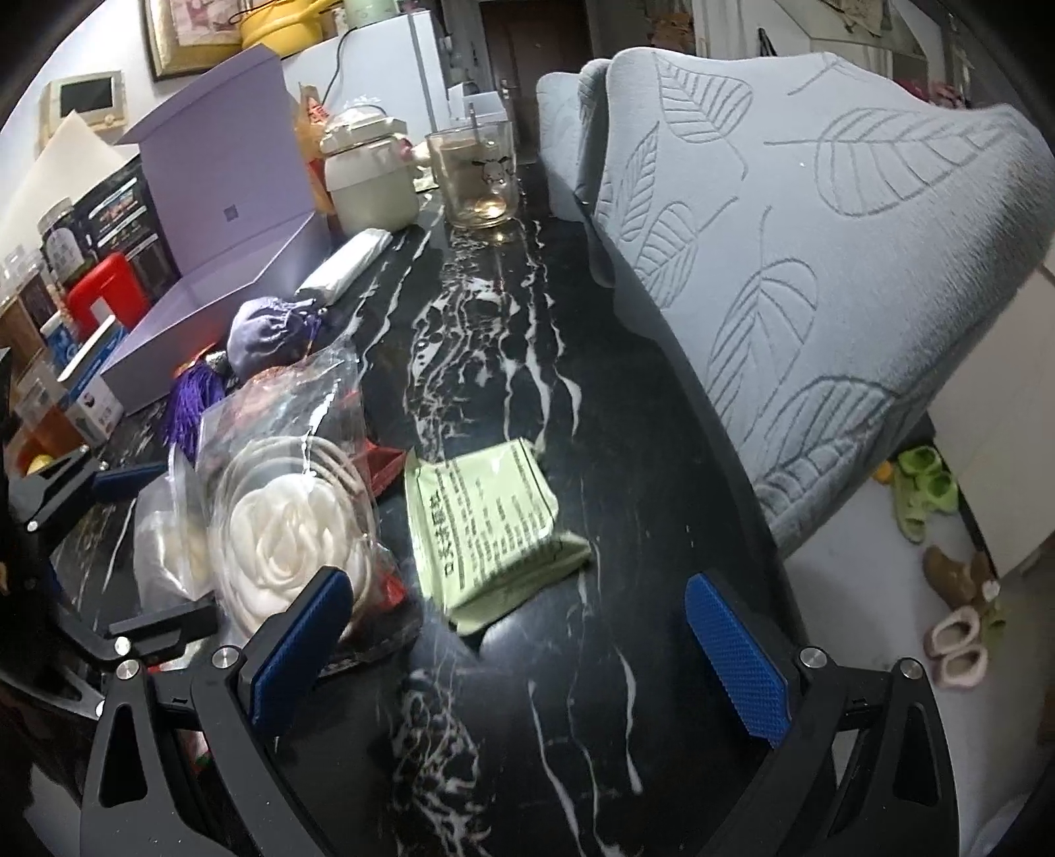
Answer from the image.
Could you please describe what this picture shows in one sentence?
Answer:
A gripper with blue pads is held over a black table cluttered with packets, boxes and containers, beside covered chairs in a home.
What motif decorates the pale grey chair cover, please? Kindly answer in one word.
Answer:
Leaves
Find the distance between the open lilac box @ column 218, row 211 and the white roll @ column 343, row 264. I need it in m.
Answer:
Best guess: 0.247 m.
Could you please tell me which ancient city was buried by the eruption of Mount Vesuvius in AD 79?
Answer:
Pompeii
